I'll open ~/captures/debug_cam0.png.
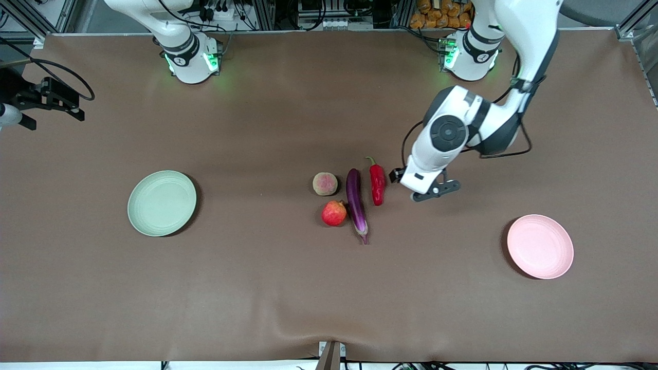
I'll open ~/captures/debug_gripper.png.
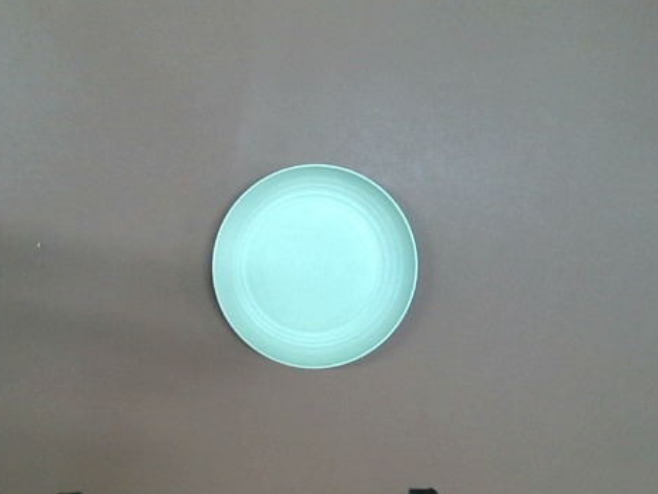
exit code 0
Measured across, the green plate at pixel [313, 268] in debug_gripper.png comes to 9 inches.
